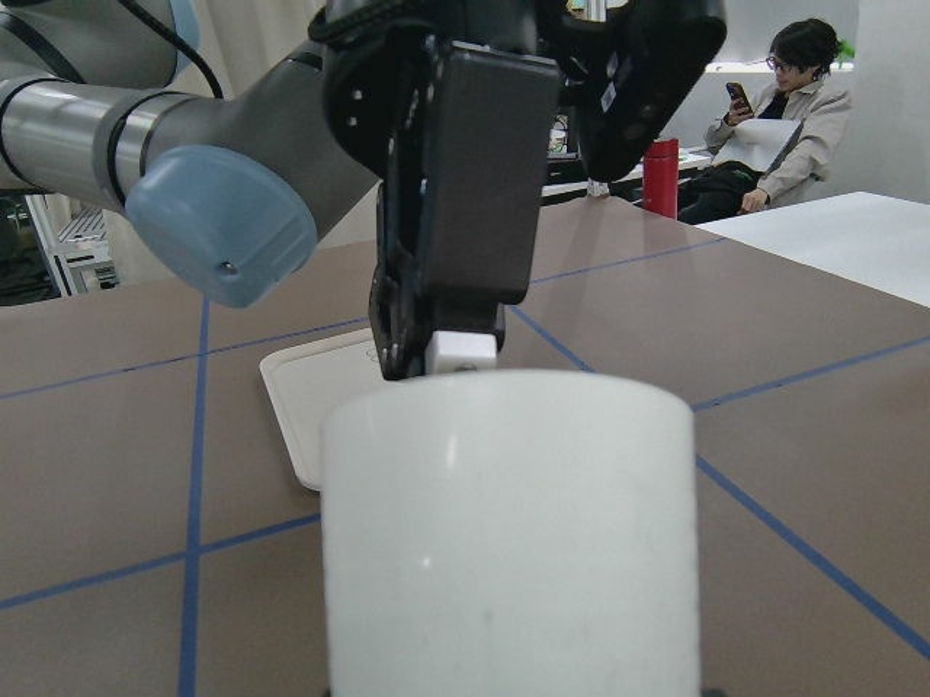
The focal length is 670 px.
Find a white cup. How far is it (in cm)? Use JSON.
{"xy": [512, 537], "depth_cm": 12.7}
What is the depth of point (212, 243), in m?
0.301
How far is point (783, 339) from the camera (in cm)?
72.9
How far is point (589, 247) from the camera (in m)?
1.101
